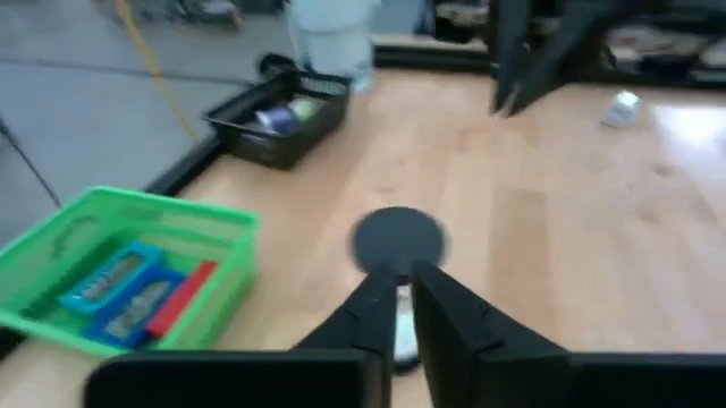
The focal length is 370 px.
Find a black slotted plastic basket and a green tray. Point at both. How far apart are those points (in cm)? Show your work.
Black slotted plastic basket: pixel (276, 151), depth: about 37.3 cm
Green tray: pixel (200, 231), depth: about 27.4 cm
Offset across the image: about 8.2 cm
Depth offset = 37.3 - 27.4 = 9.9 cm
Distance = sqrt(offset across the image^2 + depth offset^2) = sqrt(8.2^2 + 9.9^2) = 12.9 cm
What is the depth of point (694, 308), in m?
0.25
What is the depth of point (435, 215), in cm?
33.1
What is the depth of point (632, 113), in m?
0.43
